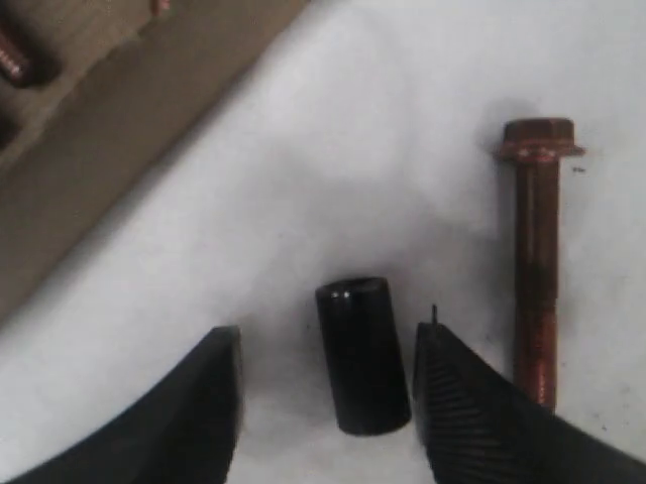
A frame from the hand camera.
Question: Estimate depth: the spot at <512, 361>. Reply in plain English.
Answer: About 13.2 cm from the camera.

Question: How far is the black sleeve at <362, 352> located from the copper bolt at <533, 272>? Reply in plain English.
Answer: About 4.8 cm.

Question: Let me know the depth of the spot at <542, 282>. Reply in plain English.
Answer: It's 12.6 cm away.

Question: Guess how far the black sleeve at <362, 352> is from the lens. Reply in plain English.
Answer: 11.6 cm, roughly.

